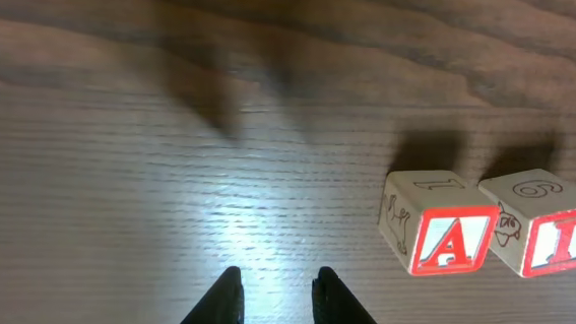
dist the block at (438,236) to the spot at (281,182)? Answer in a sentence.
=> The Euclidean distance from the block at (438,236) to the spot at (281,182) measures 6.0 cm.
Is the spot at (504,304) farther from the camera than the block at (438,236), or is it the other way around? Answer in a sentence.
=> Between the block at (438,236) and the spot at (504,304), the one that lies farther from the camera is the spot at (504,304).
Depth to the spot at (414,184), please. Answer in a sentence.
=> The depth of the spot at (414,184) is 13.0 cm.
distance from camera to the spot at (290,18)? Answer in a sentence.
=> Looking through the camera, the spot at (290,18) is about 11.0 cm away.
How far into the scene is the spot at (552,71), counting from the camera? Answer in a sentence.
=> The spot at (552,71) lies at roughly 13.2 cm from the camera.
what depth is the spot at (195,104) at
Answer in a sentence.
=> The z-distance from the camera to the spot at (195,104) is 11.6 cm.
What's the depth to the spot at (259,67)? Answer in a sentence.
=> The camera sees the spot at (259,67) at a depth of 11.4 cm.
